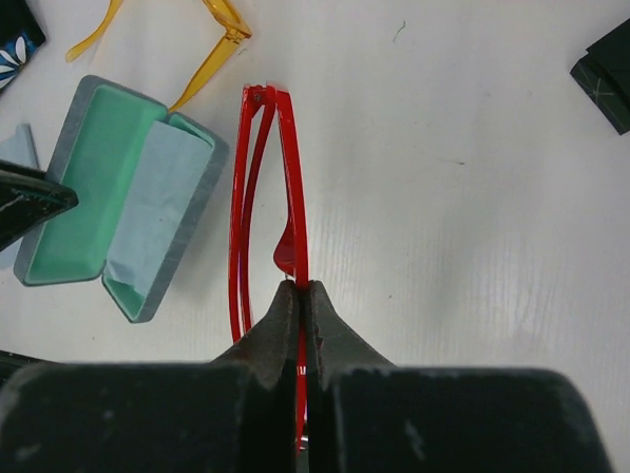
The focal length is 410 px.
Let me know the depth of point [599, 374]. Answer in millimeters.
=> It's roughly 263 mm from the lens.
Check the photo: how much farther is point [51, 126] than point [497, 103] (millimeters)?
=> Just about 151 mm.
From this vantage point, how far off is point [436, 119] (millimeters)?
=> 301 mm, roughly.
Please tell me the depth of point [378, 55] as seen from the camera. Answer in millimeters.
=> 317 mm or so.
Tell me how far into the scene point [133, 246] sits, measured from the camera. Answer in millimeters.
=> Depth: 329 mm.
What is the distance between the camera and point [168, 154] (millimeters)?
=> About 311 mm.
